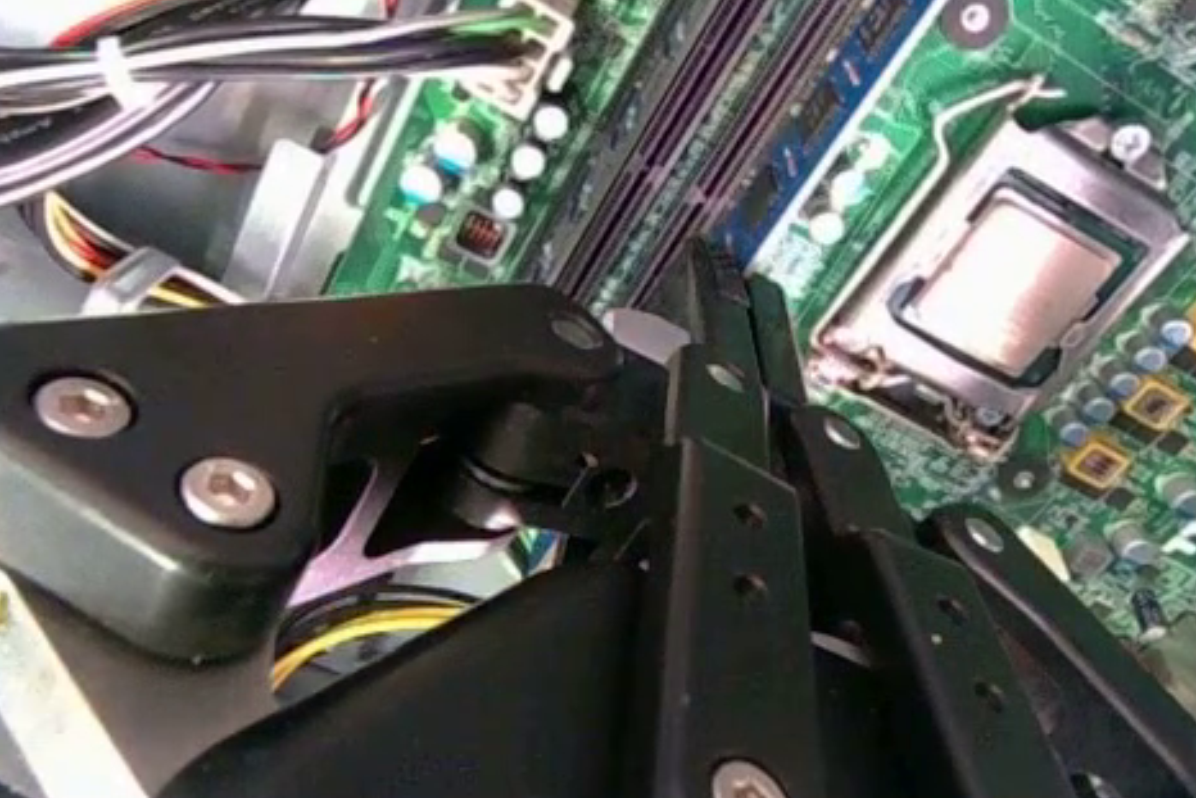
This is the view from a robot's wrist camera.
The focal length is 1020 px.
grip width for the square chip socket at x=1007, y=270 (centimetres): 6.7
